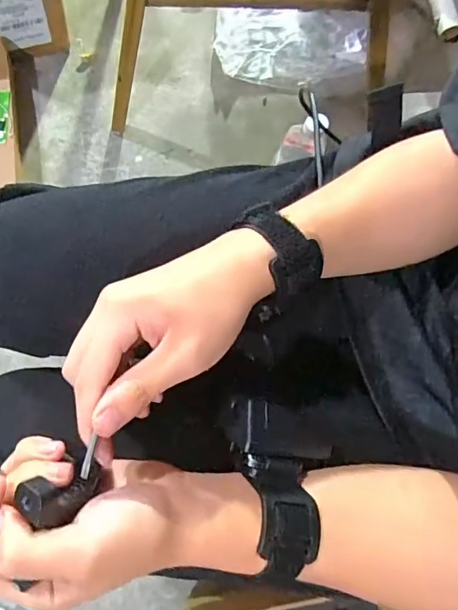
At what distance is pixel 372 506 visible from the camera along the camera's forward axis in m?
0.311

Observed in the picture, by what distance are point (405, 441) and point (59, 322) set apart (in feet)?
0.845

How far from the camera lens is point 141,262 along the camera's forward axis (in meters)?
0.321

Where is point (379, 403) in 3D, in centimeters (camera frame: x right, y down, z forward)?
(10.0, 6.7, 37.8)

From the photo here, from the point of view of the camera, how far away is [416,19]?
1095 millimetres

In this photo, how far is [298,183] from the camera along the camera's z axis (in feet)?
1.232

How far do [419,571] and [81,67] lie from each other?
3.219ft

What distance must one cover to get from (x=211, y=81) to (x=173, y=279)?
2.669 ft

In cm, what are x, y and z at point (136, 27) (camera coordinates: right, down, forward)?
(-14.0, -39.9, 62.9)

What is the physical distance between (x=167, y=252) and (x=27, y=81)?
2.604 ft

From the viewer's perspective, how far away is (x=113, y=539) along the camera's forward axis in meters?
0.221

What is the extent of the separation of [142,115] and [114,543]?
85.9cm

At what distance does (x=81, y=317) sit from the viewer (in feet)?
1.045

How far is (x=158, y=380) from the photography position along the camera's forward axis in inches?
9.46

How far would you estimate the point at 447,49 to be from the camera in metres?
1.106

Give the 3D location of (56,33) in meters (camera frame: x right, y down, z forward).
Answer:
(-0.360, -0.557, 0.864)

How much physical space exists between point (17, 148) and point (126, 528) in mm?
817

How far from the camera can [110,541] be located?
0.219 m
